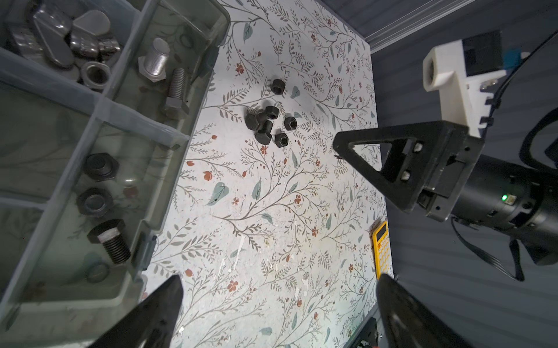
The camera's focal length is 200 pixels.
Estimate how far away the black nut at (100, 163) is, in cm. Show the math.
Physical span ≈ 2.3 cm
Edge pixels: (100, 153), (102, 180)
Span in the image = √((102 - 100)² + (180 - 153)²) = 27 px
Depth = focal length · physical span / span in the image = 200 · 2.3 / 27 = 17.0 cm
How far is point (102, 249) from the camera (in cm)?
17.3
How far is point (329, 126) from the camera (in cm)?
43.2
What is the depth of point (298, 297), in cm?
33.6
